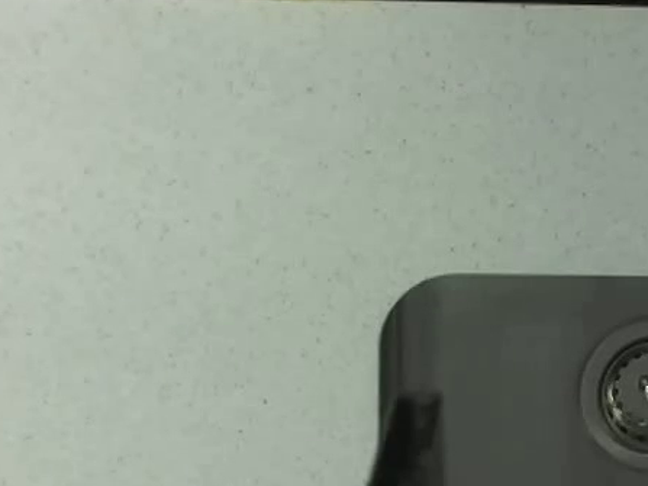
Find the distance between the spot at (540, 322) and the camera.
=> about 75.1 centimetres
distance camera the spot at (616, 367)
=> about 75.4 centimetres
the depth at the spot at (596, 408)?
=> about 75.1 centimetres
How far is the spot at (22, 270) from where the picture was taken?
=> about 63.7 centimetres
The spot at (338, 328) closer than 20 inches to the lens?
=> no
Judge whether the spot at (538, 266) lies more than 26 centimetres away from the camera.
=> yes
